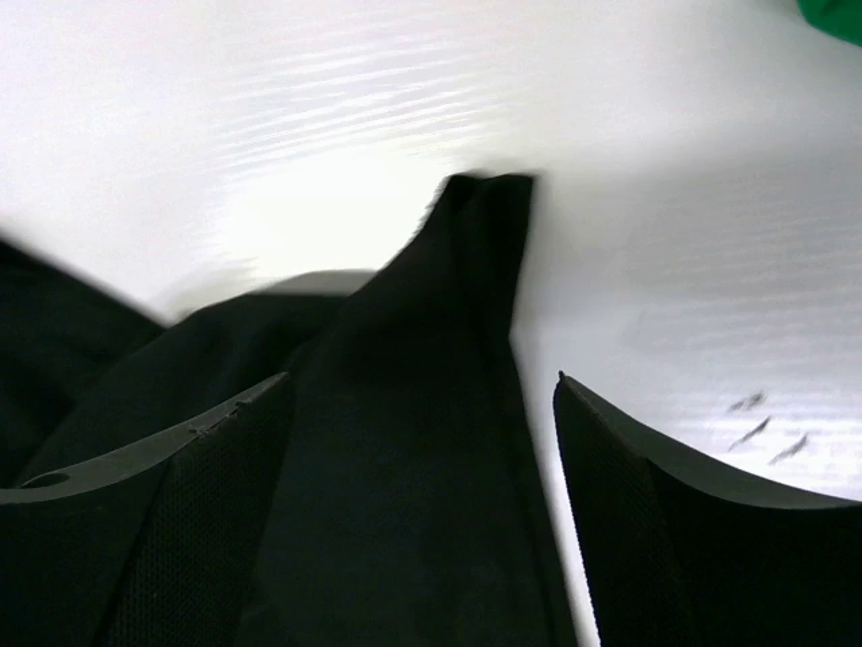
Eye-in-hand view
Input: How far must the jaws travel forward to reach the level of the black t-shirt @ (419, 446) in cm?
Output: 1.3 centimeters
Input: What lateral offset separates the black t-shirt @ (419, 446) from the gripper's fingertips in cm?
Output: left by 0.3 centimeters
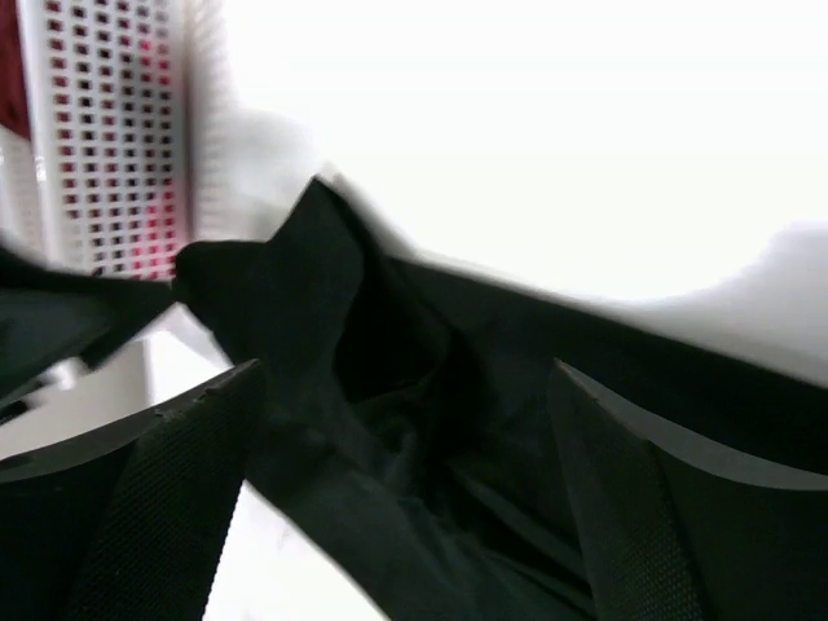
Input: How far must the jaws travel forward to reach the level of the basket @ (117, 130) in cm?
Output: 23.8 centimeters
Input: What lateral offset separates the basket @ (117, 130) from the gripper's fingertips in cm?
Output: left by 21.2 centimeters
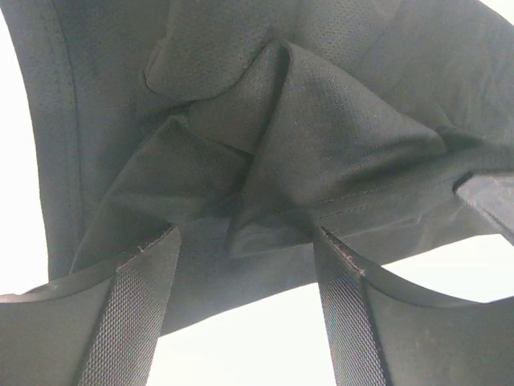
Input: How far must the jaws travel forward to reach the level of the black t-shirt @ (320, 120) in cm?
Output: 3.2 centimeters
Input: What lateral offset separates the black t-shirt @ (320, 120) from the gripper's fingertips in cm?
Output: right by 3.4 centimeters
